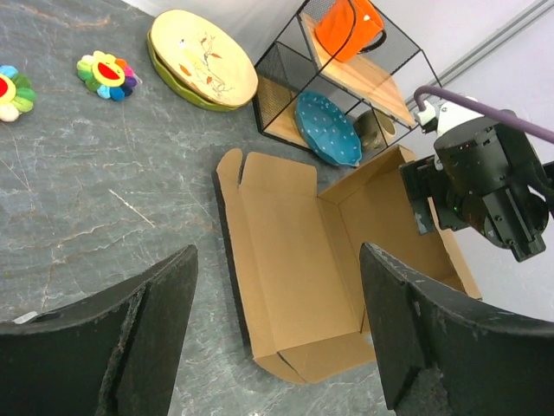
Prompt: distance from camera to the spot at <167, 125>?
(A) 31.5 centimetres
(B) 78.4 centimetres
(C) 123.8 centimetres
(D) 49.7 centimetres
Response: (D)

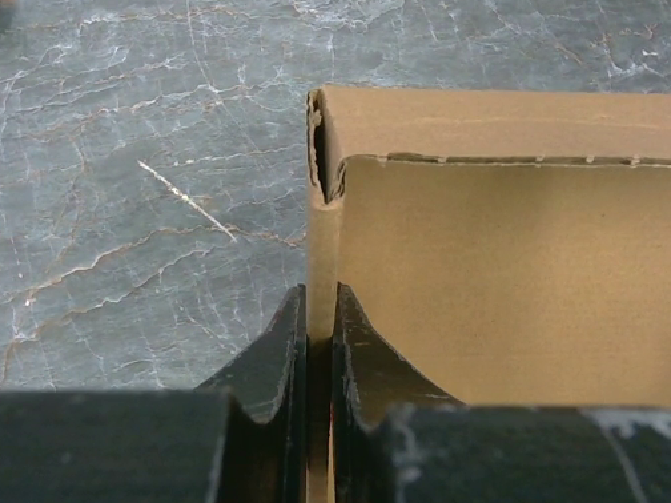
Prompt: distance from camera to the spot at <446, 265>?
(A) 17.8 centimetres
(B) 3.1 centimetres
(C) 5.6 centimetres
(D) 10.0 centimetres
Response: (A)

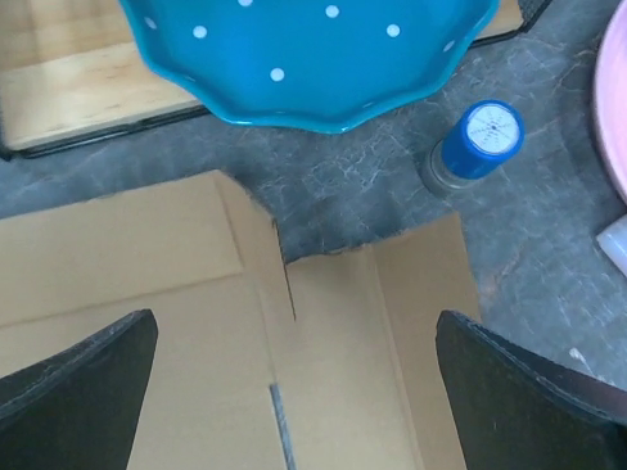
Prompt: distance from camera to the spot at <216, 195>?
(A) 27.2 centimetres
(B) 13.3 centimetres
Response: (A)

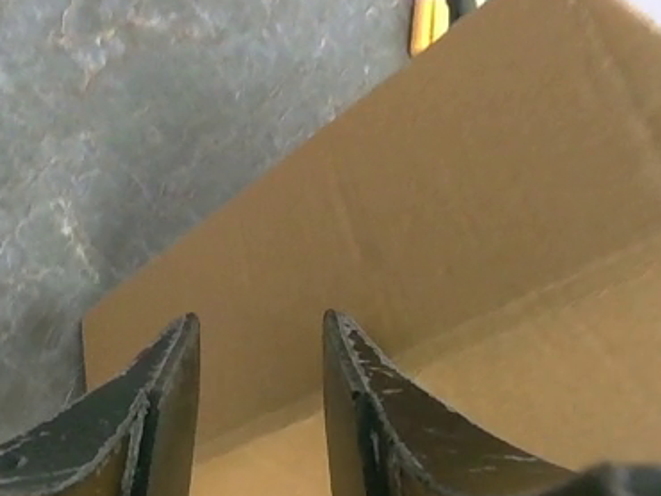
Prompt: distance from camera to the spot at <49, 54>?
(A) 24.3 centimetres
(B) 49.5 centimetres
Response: (A)

